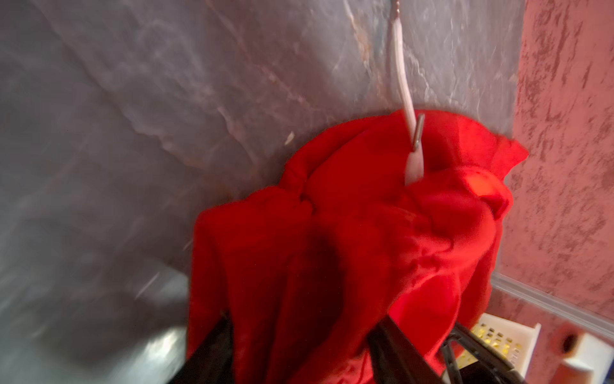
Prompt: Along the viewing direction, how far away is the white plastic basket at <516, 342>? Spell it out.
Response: Sixteen inches

